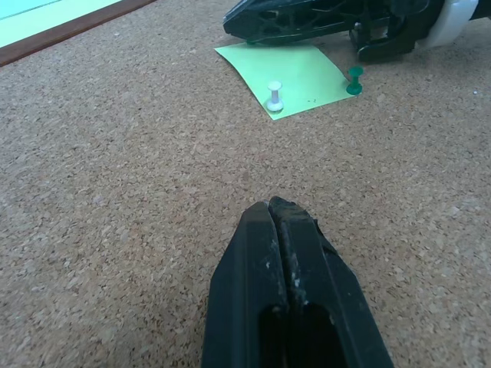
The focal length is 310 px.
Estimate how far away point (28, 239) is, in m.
0.102
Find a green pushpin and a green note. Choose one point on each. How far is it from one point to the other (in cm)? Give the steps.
Green pushpin: at (355, 88), depth ≈ 15.3 cm
Green note: at (314, 83), depth ≈ 16.1 cm
Difference in the image plane ≈ 1.9 cm
Depth difference = 16.1 - 15.3 = 0.8 cm
Distance = √(difference in the image plane² + depth difference²) = √(1.9² + 0.8²) = 2.1 cm
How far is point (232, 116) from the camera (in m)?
0.143
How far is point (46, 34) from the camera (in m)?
0.196
